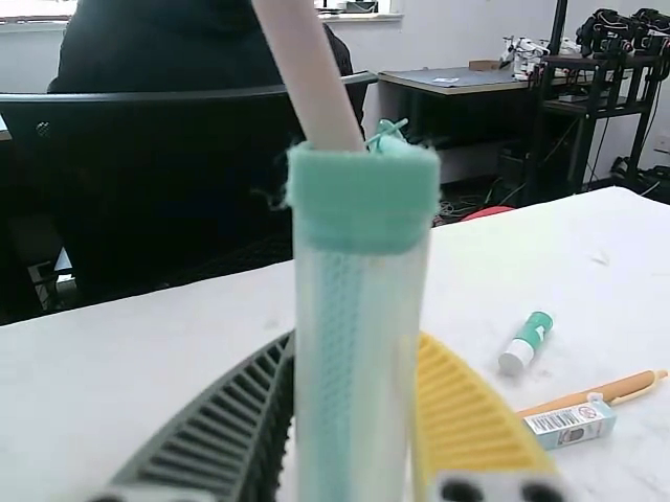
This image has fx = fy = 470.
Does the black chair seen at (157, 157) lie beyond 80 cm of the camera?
Nope.
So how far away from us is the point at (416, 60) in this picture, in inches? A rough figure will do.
Looks like 105 in.
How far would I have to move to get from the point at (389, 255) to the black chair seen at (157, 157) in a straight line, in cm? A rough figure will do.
I'd say 57 cm.
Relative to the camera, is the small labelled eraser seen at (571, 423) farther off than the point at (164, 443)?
Yep.
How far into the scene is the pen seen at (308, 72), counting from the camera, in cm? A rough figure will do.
10 cm from the camera.
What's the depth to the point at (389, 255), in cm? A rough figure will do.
Estimated at 10 cm.
